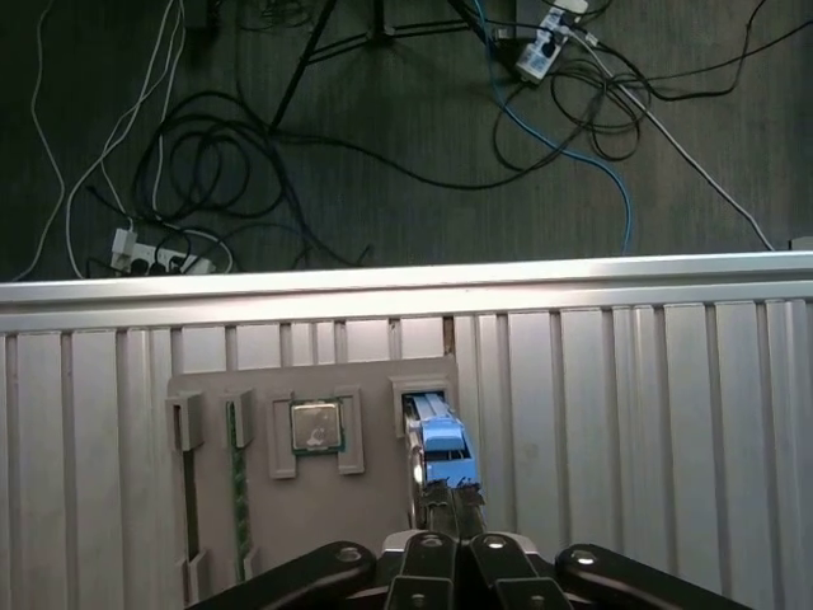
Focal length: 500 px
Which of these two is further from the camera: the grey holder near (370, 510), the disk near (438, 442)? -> the grey holder
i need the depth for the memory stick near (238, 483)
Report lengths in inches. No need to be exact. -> 13 in
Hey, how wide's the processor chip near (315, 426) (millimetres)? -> 34 mm
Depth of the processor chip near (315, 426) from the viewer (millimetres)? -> 342 mm
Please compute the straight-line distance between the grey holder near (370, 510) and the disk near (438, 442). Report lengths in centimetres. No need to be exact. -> 18 cm
